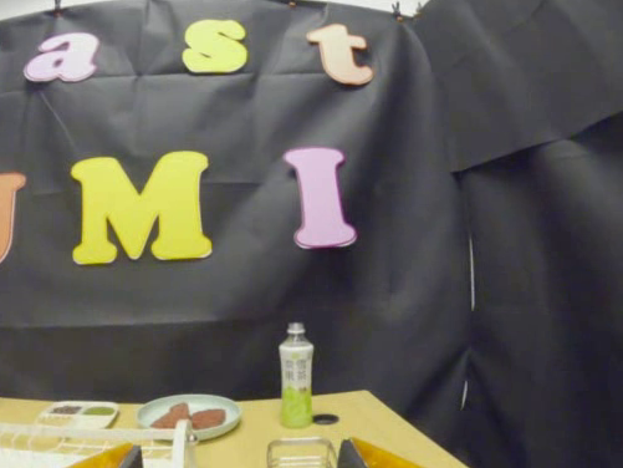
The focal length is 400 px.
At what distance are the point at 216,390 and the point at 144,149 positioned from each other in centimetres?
70.9

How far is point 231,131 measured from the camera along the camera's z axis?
998 millimetres

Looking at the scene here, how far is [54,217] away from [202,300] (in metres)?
0.446

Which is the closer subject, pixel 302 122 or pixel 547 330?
pixel 547 330

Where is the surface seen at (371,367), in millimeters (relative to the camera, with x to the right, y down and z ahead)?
(162, 384, 967)

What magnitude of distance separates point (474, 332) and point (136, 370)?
2.923 ft

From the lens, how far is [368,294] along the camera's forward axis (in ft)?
3.295

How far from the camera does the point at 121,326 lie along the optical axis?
2.755 feet

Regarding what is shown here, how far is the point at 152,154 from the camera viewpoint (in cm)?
93.4

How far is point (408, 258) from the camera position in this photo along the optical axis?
1.037 m

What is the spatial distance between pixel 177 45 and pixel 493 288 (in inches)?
45.24

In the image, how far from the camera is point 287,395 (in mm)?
639

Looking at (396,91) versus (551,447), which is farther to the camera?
(396,91)

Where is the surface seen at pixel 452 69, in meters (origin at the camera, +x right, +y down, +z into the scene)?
(0.439, -0.578, 1.057)

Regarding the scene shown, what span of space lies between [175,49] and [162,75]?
0.118 meters

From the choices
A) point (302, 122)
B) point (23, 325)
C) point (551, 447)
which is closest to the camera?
point (551, 447)

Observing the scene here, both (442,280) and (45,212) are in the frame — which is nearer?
(45,212)

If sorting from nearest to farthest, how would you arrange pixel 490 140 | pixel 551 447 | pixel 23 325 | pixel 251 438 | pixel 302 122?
pixel 251 438, pixel 551 447, pixel 23 325, pixel 490 140, pixel 302 122

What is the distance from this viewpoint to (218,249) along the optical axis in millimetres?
933

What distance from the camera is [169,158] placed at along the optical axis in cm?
94.5

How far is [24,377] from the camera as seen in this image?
74.2 cm

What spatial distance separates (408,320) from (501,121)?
2.098 feet

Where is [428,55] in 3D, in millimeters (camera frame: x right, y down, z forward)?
(407, -685, 1162)
